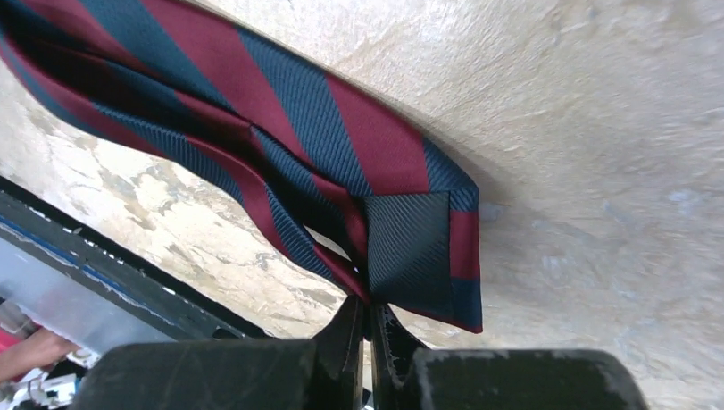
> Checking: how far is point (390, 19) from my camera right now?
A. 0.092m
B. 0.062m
A
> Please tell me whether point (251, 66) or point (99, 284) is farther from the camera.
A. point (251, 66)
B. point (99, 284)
B
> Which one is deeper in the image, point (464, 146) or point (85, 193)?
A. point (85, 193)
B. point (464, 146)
A
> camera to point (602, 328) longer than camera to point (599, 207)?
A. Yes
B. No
A
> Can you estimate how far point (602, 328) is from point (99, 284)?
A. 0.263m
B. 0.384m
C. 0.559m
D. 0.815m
B
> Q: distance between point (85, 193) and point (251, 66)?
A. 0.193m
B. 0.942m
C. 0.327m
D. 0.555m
A
